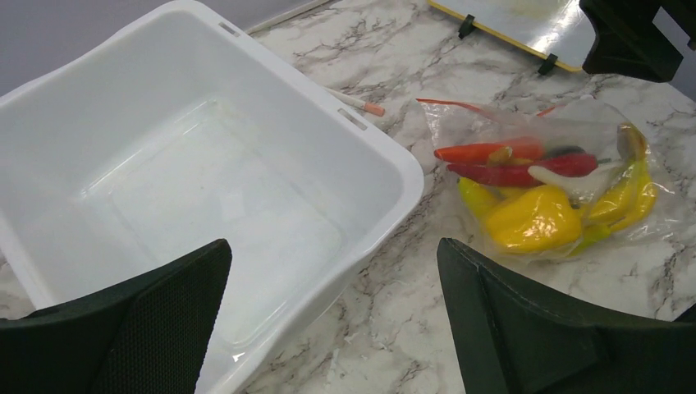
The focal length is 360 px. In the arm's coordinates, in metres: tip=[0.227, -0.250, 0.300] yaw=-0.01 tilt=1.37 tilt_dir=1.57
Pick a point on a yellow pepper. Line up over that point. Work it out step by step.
Yellow pepper: at (533, 223)
Going straight down, the gripper lands at: (354, 338)
Gap right in the image ≈ 0.175 m
Gap up in the image ≈ 0.087 m
Image right, in the arm's axes = (cos(yaw), sin(yaw)) = (cos(-0.01), sin(-0.01)) = (1.000, -0.010)
Image up, in the arm's axes = (-sin(yaw), cos(yaw)) = (0.010, 1.000)
Move = gap right × image right + gap up × image up = 0.175 × (1.000, -0.010) + 0.087 × (0.010, 1.000) = (0.176, 0.085) m
New position = tip + move = (0.227, -0.250) + (0.176, 0.085) = (0.403, -0.165) m
Length of the move = √(0.176² + 0.085²) = 0.195 m
Lined up before the move (within 0.02 m)? 0.195 ≥ 0.02, so no
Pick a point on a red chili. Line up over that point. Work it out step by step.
Red chili: at (472, 153)
Going straight down, the gripper lands at: (354, 338)
Gap right in the image ≈ 0.148 m
Gap up in the image ≈ 0.201 m
Image right, in the arm's axes = (cos(yaw), sin(yaw)) = (cos(-0.01), sin(-0.01)) = (1.000, -0.010)
Image up, in the arm's axes = (-sin(yaw), cos(yaw)) = (0.010, 1.000)
Move = gap right × image right + gap up × image up = 0.148 × (1.000, -0.010) + 0.201 × (0.010, 1.000) = (0.150, 0.200) m
New position = tip + move = (0.227, -0.250) + (0.150, 0.200) = (0.377, -0.050) m
Length of the move = √(0.150² + 0.200²) = 0.250 m
Lined up before the move (within 0.02 m)? 0.250 ≥ 0.02, so no
